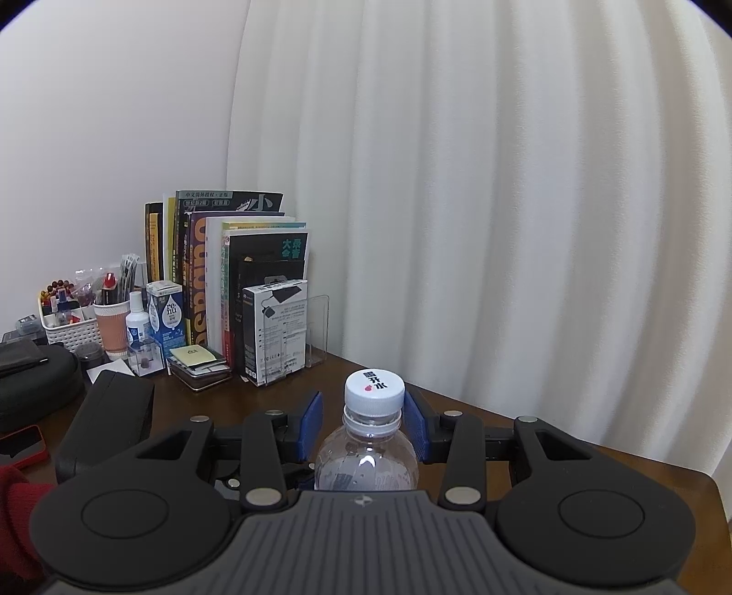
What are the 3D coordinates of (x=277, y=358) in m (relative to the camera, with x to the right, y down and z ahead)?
(-0.132, 0.067, 0.508)

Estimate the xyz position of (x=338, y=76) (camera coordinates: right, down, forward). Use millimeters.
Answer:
(-50, -457, 541)

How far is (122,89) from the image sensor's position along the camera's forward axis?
1.676ft

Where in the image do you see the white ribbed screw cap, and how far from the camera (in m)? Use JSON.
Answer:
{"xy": [374, 393], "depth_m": 0.159}

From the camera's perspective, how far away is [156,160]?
2.117ft

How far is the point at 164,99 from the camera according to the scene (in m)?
0.604

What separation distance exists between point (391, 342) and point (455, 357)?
0.391 feet

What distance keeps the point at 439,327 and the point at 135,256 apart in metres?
0.549

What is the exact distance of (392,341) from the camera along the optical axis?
0.607 meters

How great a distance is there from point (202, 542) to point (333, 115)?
26.27 inches

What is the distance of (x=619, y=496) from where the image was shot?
1.85 inches

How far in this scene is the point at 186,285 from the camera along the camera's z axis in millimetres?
514

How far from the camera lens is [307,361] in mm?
575

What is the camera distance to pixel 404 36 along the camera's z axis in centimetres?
45.8

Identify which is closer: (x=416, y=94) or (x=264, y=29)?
(x=416, y=94)

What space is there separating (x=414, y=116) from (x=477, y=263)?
0.859 feet

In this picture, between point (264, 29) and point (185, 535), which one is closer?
point (185, 535)

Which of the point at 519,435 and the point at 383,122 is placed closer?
the point at 519,435
